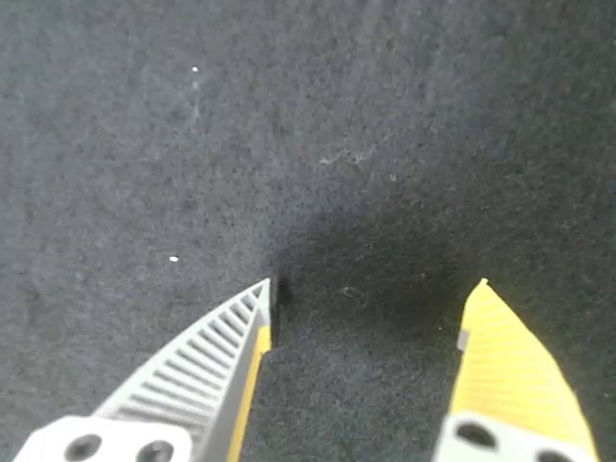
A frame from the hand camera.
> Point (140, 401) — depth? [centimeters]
Its depth is about 8.0 centimeters.
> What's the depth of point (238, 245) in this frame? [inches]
4.8 inches from the camera.
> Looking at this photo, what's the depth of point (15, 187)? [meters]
Close to 0.119 meters.
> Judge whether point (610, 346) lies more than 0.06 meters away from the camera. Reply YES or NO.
YES
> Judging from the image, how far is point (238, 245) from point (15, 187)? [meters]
I'd say 0.062 meters.
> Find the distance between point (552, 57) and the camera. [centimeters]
About 10.4 centimeters.
